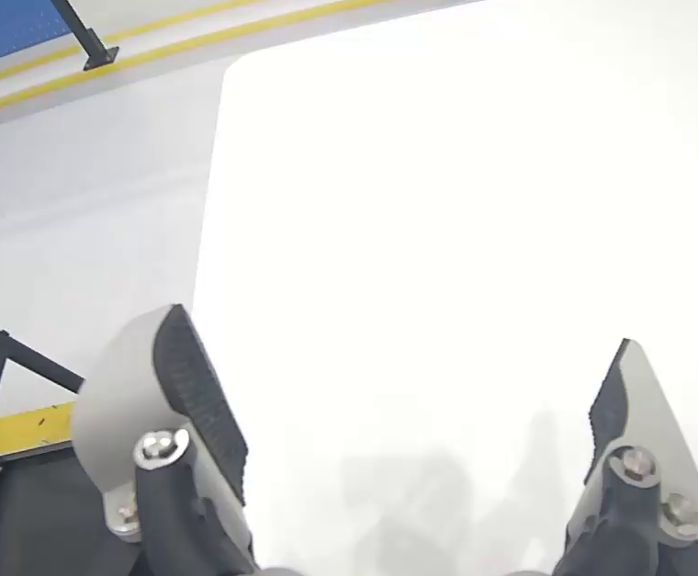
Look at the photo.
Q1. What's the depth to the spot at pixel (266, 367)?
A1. about 22.0cm

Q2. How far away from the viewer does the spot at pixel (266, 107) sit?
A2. about 36.2cm

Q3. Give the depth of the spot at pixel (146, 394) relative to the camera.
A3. about 8.4cm

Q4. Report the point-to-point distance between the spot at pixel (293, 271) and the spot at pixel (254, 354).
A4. about 5.3cm

